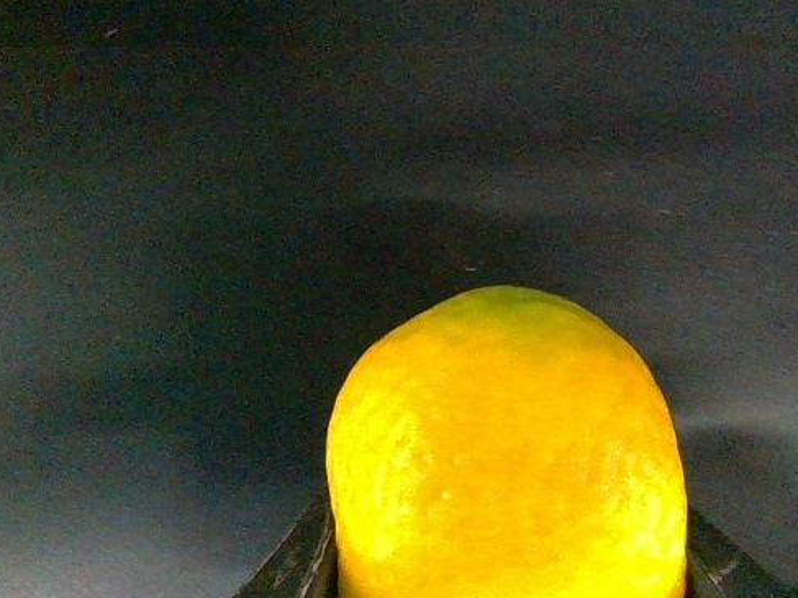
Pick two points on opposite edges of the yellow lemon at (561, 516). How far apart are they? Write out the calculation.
True size ≈ 4.4 cm
Edge pixels: (333, 516), (685, 516)
Size in pixels = 685 - 333 = 352 px
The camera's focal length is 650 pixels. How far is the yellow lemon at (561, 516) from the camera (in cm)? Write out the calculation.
Depth = focal length × true size / size in pixels = 650 × 4.4 / 352 = 8.1 cm
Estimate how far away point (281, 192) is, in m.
0.134
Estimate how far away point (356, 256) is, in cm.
13.5
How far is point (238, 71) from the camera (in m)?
0.133
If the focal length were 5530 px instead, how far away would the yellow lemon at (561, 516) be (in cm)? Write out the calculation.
Depth = focal length × true size / size in pixels = 5530 × 4.4 / 352 = 69.1 cm
